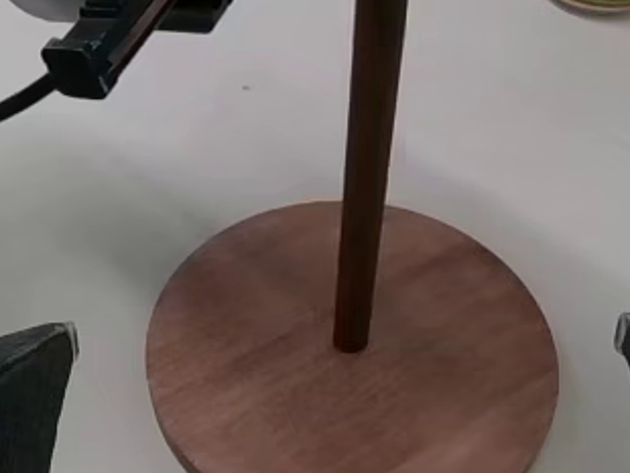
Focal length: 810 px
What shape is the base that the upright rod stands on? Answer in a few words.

A flat, round disc

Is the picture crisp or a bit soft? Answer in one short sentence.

The picture is a bit soft, with little fine detail.

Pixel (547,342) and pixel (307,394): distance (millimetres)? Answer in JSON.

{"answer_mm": 85}

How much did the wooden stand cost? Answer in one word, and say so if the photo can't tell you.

Unknown

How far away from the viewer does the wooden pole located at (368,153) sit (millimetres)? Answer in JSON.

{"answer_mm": 218}

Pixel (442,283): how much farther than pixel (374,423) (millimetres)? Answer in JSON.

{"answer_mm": 42}

